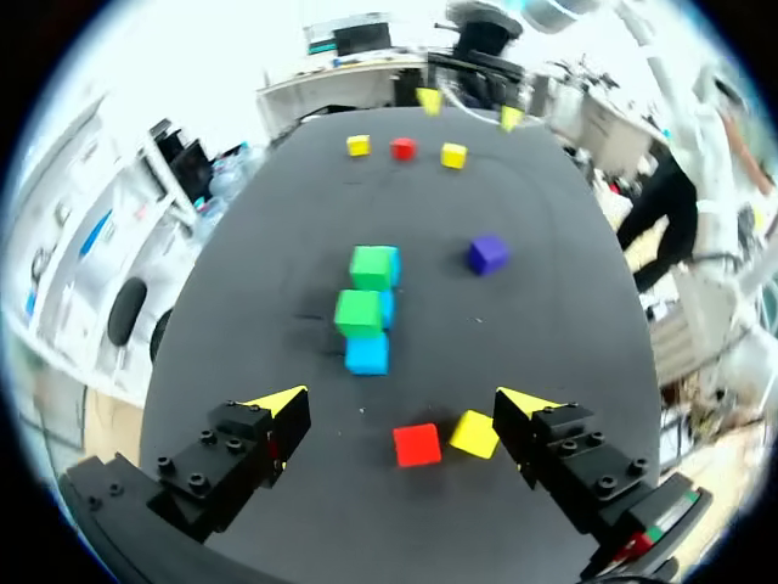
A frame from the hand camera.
The horizontal direction the green cube at pixel (x=358, y=313) must move in the image to reach the purple cube at pixel (x=490, y=254) is right.
Judged by distance to the camera, the yellow cube at pixel (x=474, y=437) versus the purple cube at pixel (x=490, y=254) is closer.
the red cube at pixel (x=417, y=444) is the destination; in depth from the camera, the purple cube at pixel (x=490, y=254) goes closer
Considering only the image's vertical axis, the way the yellow cube at pixel (x=474, y=437) lies from the green cube at pixel (x=358, y=313) is down.
